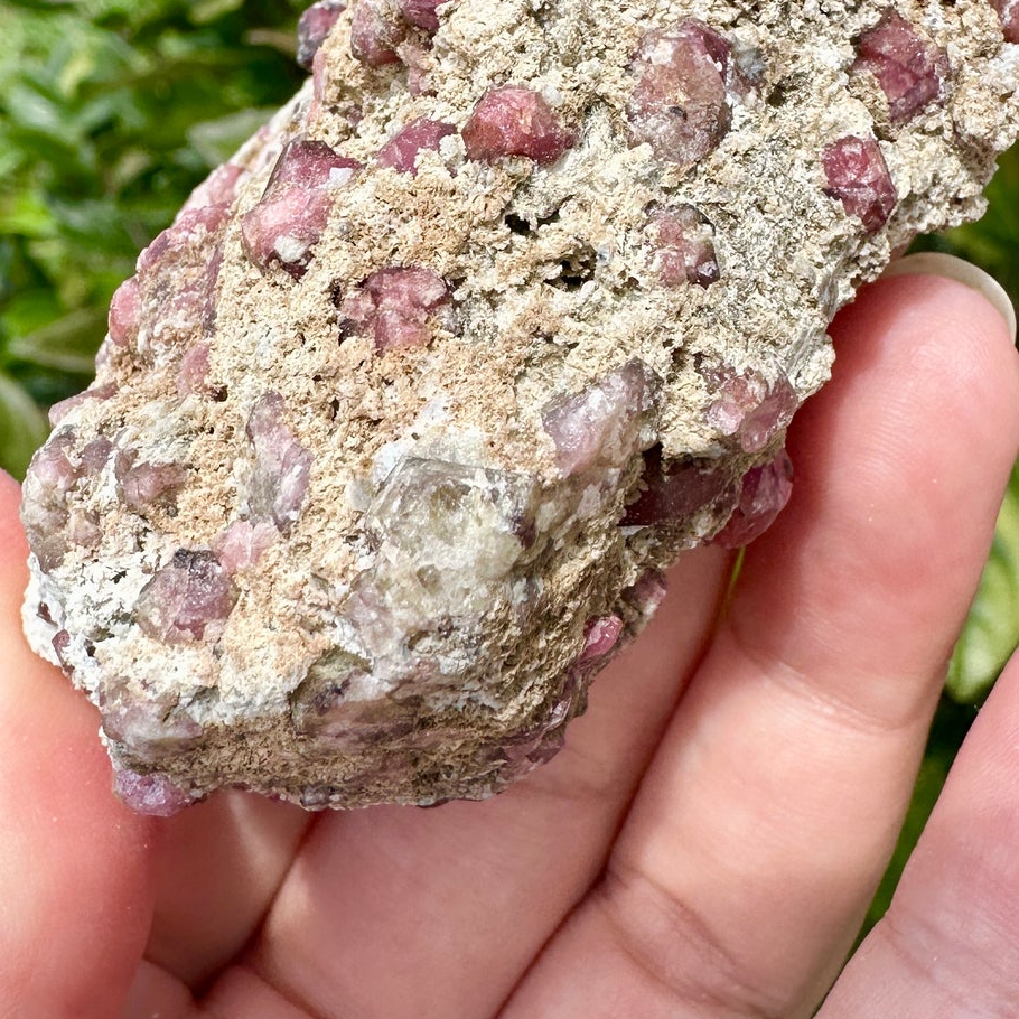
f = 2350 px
Question: What's the camera's distance to the red crystal seen at (x=681, y=91)? Reply in plain English.
Answer: Estimated at 6.7 in.

Question: does the spot at pixel (x=803, y=777) exceed 4 in in distance from the camera
Answer yes or no.
Answer: Yes.

Question: Please report the distance between the lens and the rough rock specimen seen at (x=568, y=179). Reply in plain English.
Answer: 6.7 in or so.

Question: Give the depth of the spot at pixel (x=223, y=333) relative to the camera. Reply in plain English.
Answer: That's 6.8 in.

Question: For my depth test, please say which of the spot at pixel (x=228, y=972) and the spot at pixel (x=364, y=323) is the farther object. Reply in plain English.
Answer: The spot at pixel (x=228, y=972) is further away.

Question: Work out how far the spot at pixel (x=364, y=323) is from the red crystal seen at (x=681, y=91). Reply in plain English.
Answer: My estimate is 1.1 in.

Question: need distance the spot at pixel (x=228, y=972) to the rough rock specimen seen at (x=568, y=179)
Reply in plain English.
Answer: ~3.5 in

